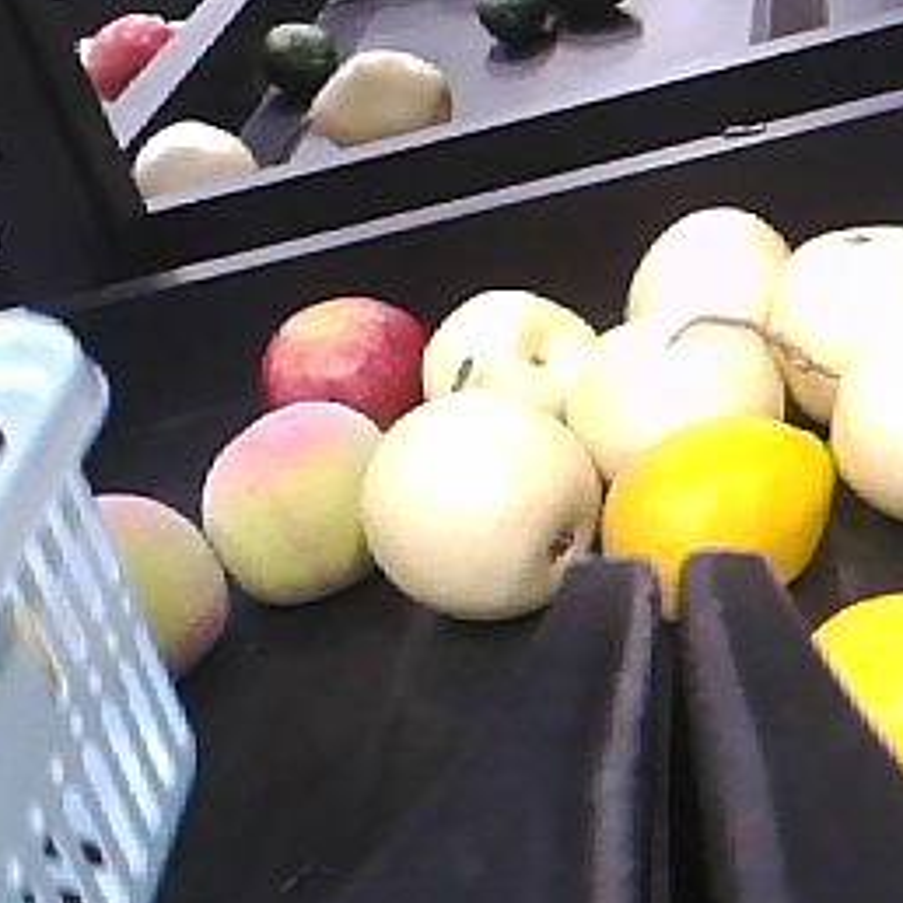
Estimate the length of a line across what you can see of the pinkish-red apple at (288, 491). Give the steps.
True span ≈ 7.8 cm
Edges: (279, 604), (295, 405)
Span in pixels = sqrt((295 - 279)^2 + (604 - 405)^2) = 200 px
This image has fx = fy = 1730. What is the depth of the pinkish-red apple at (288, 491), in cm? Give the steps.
Depth = focal length * true span / span in pixels = 1730 * 7.8 / 200 = 67.5 cm
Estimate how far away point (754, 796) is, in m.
0.086
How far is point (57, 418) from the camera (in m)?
0.470
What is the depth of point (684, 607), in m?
0.107
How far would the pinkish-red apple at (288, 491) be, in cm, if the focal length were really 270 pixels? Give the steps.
Depth = focal length * true span / span in pixels = 270 * 7.8 / 200 = 10.5 cm
